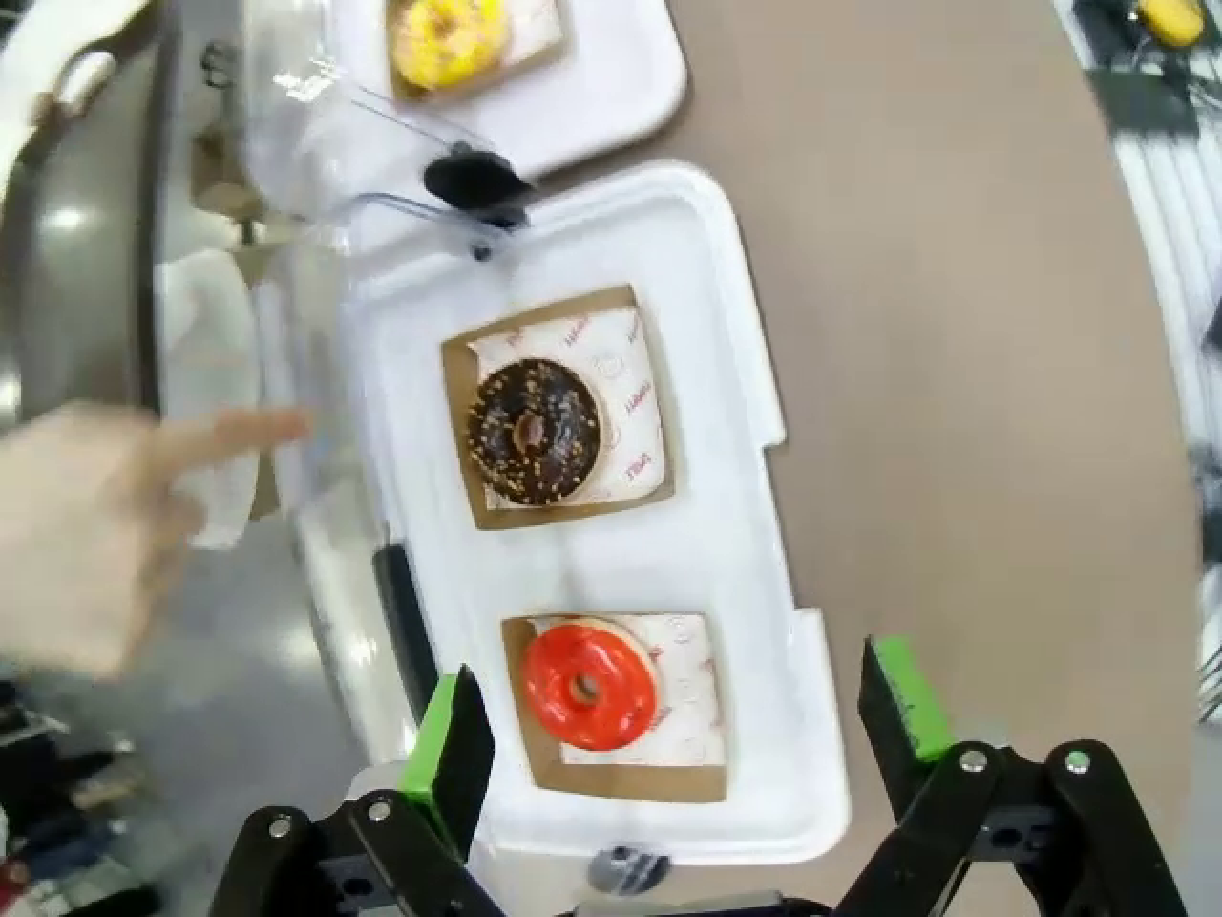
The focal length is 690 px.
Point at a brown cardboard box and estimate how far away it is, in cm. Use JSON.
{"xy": [617, 782], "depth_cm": 44.0}
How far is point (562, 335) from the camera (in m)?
0.44
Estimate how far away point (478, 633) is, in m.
0.49
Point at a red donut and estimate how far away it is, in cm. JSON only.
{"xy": [592, 682], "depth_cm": 43.8}
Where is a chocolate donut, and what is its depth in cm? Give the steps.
Location: (531, 419)
Endpoints: (534, 360), (534, 505)
Apparent size = 505 - 360 = 145 px
Physical size ≈ 9.1 cm
Distance = focal length * physical size / apparent size = 690 * 9.1 / 145 = 43.3 cm
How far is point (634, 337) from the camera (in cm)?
42.5
